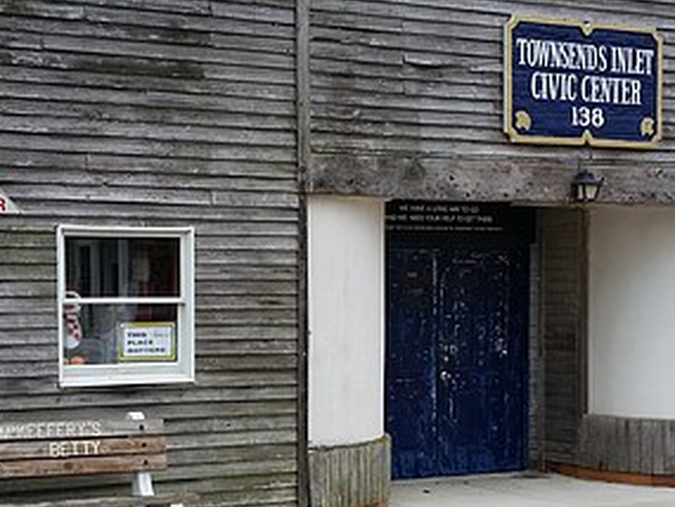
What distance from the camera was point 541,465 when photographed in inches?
598

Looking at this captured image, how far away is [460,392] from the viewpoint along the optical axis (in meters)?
14.8

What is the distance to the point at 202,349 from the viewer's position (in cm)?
1118

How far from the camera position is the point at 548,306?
15144mm

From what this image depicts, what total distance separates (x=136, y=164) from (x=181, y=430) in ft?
6.14

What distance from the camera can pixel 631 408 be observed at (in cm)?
1441

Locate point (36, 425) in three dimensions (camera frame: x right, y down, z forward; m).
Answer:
(-1.91, 1.09, 10.04)

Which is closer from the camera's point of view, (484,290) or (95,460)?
(95,460)

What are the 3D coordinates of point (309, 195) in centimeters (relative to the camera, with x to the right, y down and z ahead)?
(-21, -42, 1169)

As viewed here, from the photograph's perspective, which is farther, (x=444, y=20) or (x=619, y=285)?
(x=619, y=285)

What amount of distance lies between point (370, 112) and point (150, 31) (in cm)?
188

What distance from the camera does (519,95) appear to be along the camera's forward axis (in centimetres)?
1270

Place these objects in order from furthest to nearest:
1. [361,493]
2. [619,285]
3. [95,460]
[619,285], [361,493], [95,460]

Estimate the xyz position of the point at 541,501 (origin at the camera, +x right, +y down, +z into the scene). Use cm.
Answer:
(172, 209, 1337)

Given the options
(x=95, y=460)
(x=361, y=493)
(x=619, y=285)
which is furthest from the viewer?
(x=619, y=285)

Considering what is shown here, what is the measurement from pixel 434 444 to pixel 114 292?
178 inches

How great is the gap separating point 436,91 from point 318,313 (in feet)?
6.48

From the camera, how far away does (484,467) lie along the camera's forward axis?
1493 centimetres

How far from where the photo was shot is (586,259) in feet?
48.5

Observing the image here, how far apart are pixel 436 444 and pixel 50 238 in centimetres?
522

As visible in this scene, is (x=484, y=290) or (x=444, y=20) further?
(x=484, y=290)

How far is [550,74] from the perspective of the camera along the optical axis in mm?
12846

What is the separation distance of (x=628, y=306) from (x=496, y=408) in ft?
5.31
